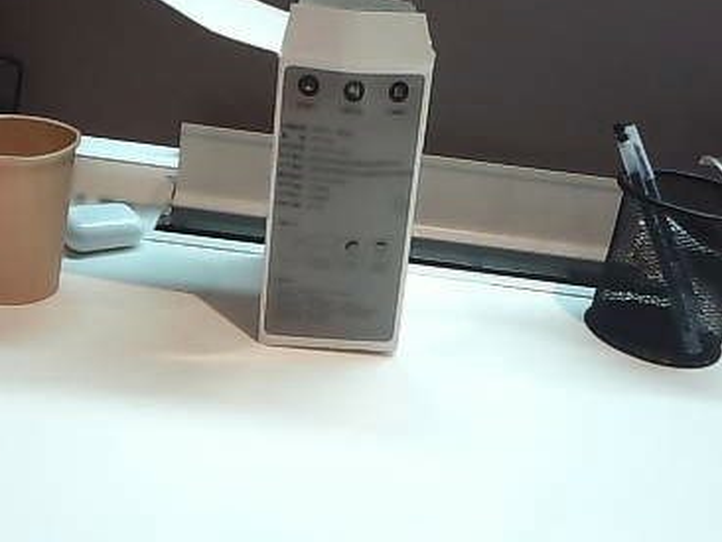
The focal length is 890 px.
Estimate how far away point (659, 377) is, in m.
0.528
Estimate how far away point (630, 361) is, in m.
0.542
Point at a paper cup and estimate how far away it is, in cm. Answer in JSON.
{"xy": [10, 205], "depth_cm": 48.6}
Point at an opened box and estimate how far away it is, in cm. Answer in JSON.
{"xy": [340, 172], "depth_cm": 46.6}
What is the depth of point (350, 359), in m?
0.502
